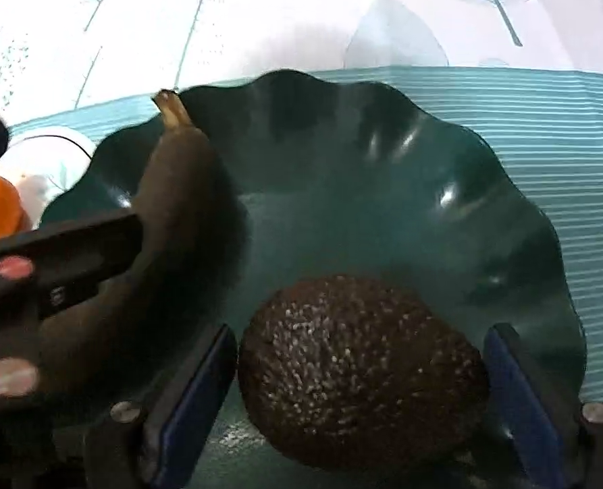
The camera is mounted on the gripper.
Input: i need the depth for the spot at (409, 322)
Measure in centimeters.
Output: 10.1 cm
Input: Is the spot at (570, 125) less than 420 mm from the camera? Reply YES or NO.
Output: YES
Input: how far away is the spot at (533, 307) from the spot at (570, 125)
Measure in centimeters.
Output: 11.3 cm
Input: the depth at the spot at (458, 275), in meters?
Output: 0.145 m
